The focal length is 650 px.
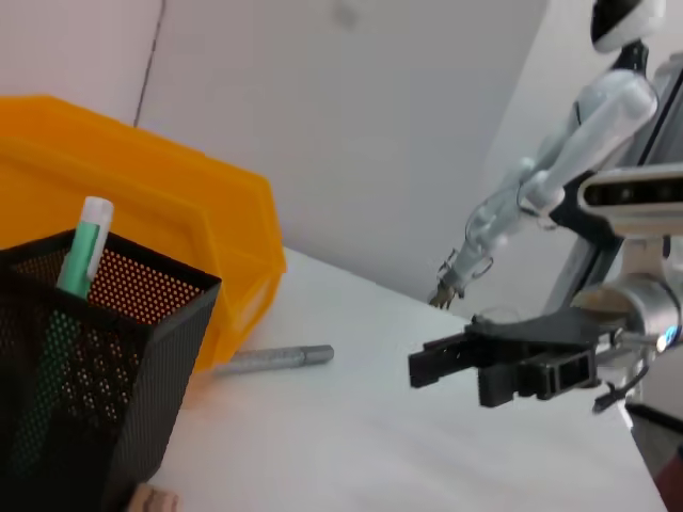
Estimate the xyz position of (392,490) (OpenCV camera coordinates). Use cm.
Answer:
(3.4, 13.7, 38.7)

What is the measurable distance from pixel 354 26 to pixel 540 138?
1.770 meters

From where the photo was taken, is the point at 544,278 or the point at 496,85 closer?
the point at 496,85

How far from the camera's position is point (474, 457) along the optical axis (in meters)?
0.457

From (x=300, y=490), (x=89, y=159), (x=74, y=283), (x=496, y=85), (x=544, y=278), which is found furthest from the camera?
(x=544, y=278)

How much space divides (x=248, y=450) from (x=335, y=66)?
484 millimetres

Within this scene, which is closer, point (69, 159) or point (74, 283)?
point (74, 283)

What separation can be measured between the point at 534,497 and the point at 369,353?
0.176m

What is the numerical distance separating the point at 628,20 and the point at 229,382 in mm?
1764

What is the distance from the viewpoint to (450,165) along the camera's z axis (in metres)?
0.746

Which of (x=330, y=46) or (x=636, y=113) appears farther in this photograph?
(x=636, y=113)

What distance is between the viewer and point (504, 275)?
2.303 metres

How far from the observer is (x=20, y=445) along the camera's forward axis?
0.265 meters

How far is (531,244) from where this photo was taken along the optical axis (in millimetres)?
2260

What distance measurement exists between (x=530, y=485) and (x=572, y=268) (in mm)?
1668

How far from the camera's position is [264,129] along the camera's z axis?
2.496 ft

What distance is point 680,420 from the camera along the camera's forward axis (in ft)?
9.069

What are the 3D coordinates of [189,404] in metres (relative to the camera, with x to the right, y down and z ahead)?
(-0.088, 0.089, 0.396)

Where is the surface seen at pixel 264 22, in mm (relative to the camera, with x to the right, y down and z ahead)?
(-78, -262, 725)

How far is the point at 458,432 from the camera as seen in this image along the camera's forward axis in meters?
0.482

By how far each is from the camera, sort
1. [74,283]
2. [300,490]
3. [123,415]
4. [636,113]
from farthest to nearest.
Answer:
[636,113] → [300,490] → [74,283] → [123,415]

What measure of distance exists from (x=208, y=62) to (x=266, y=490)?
0.539 metres

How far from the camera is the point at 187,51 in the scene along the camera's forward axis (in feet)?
2.444
